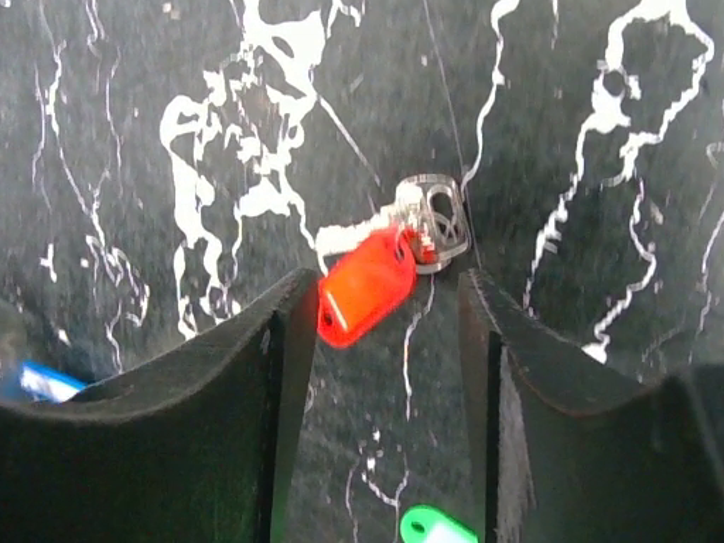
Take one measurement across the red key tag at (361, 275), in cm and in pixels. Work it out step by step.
Real size ≈ 2.1 cm
Endpoints: (345, 256), (391, 310)
Apparent size = sqrt((391 - 345)^2 + (310 - 256)^2) = 71 px
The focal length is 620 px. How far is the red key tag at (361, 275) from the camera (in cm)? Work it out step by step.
Distance from the camera = focal length * real size / apparent size = 620 * 2.1 / 71 = 18.3 cm
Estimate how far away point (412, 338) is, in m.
0.195
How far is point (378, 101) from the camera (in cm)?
17.4
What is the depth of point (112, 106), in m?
0.211
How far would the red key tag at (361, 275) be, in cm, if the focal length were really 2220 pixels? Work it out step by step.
Distance from the camera = focal length * real size / apparent size = 2220 * 2.1 / 71 = 65.7 cm
